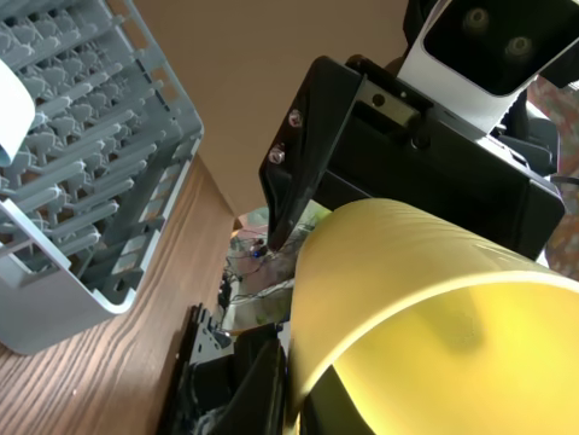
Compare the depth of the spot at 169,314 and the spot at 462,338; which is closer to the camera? The spot at 462,338.
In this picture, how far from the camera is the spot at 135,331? 499 mm.
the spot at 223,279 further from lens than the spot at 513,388 Yep.
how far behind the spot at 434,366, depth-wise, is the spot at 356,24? 615 mm.
